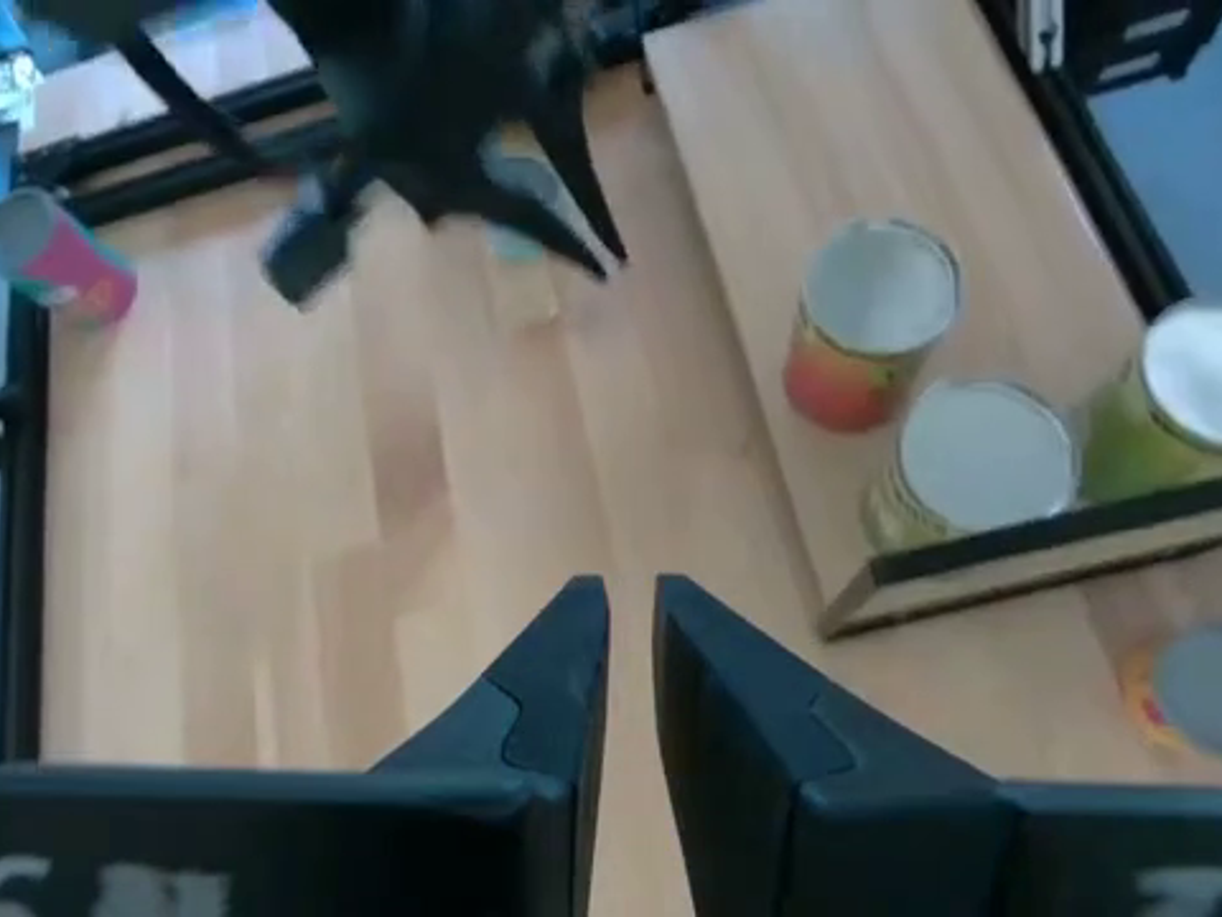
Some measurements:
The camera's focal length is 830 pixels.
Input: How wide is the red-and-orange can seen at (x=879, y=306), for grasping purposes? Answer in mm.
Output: The estimated width of the red-and-orange can seen at (x=879, y=306) is 62 mm.
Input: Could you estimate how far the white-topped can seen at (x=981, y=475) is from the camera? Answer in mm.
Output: From the lens, the white-topped can seen at (x=981, y=475) is about 328 mm away.
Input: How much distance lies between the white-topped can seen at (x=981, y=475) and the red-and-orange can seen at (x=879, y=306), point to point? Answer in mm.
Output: Going straight from the white-topped can seen at (x=981, y=475) to the red-and-orange can seen at (x=879, y=306) covers 84 mm.
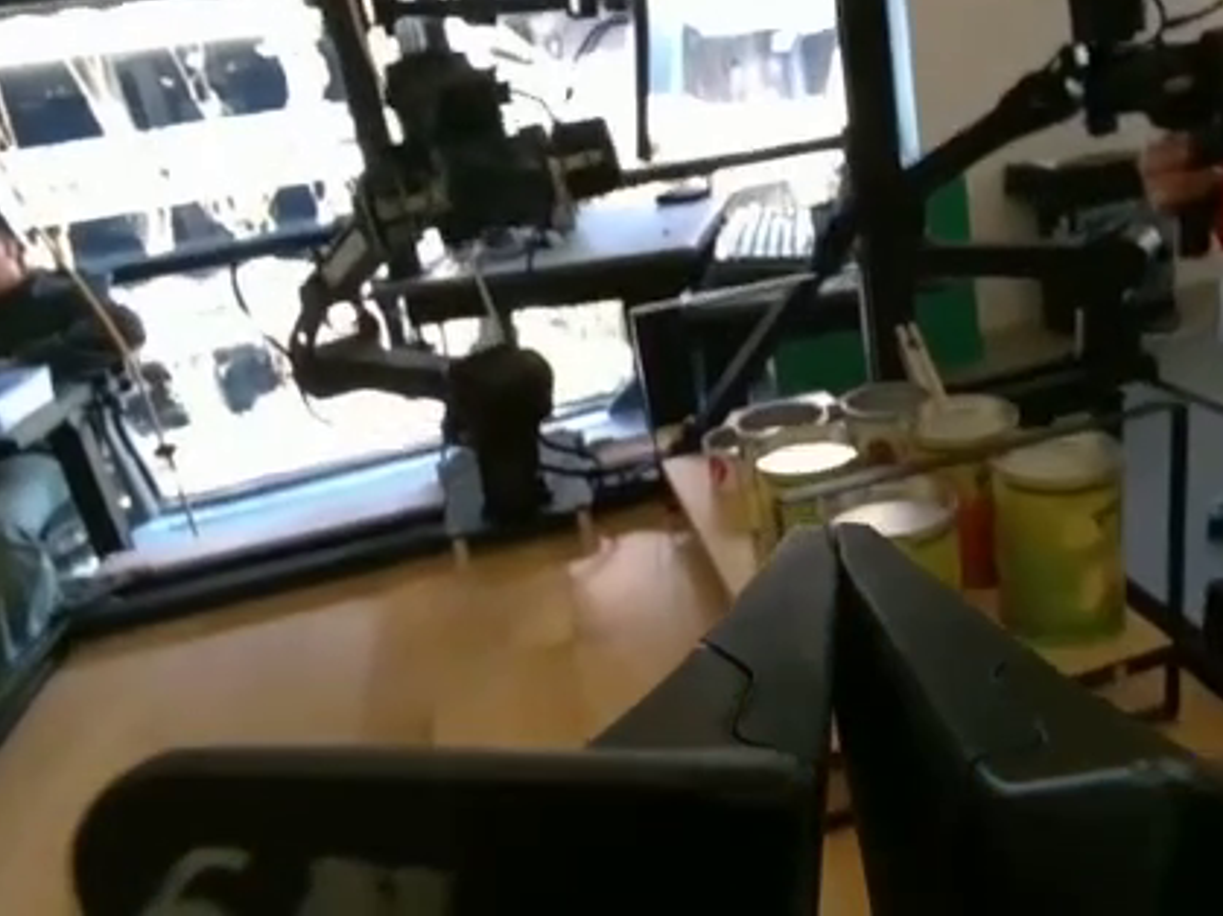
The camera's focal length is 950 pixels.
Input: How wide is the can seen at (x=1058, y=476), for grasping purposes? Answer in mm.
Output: The estimated width of the can seen at (x=1058, y=476) is 60 mm.
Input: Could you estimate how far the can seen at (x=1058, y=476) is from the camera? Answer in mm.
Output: From the lens, the can seen at (x=1058, y=476) is about 464 mm away.
